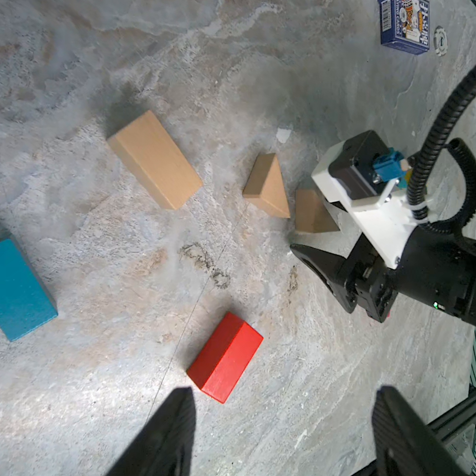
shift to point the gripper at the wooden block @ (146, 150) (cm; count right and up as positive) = -8.9, 3.6
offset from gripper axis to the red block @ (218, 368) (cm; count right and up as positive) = -5.1, -12.2
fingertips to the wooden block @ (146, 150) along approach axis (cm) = 14.2
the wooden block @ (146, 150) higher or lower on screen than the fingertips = higher
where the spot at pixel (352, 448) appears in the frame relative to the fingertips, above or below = below
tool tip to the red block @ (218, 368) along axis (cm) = 11.3
